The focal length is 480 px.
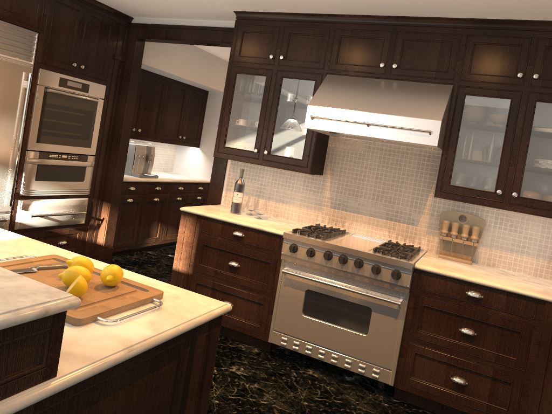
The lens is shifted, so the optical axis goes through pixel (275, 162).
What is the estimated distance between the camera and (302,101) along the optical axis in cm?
378

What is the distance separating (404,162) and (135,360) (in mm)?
2833

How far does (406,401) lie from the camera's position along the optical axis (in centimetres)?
309

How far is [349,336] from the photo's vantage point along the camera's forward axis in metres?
3.20

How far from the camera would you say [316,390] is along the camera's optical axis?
3.06 meters

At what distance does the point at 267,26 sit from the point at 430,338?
8.64 feet

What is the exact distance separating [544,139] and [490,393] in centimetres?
161

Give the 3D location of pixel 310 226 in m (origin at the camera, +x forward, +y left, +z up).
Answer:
(3.72, -0.27, -0.50)

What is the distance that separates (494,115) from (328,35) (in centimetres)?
136

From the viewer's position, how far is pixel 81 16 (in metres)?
4.35

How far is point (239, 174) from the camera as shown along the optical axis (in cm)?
431

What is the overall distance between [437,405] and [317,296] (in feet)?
3.29

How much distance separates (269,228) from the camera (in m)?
3.49

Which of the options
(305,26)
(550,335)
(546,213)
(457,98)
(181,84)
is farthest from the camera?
(181,84)

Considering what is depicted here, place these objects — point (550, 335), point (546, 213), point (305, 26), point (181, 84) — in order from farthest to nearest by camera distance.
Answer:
point (181, 84) > point (305, 26) > point (546, 213) > point (550, 335)

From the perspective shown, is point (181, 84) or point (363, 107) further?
point (181, 84)

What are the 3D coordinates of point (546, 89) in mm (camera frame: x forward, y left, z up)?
(3069, -1743, 470)

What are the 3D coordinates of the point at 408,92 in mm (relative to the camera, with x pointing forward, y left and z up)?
(3332, -930, 487)

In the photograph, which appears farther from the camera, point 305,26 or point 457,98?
point 305,26

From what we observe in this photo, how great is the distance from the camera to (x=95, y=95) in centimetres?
464

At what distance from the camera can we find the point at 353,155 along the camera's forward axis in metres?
3.88

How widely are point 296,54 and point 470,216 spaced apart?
1.81m

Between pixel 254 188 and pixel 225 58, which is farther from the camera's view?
pixel 225 58
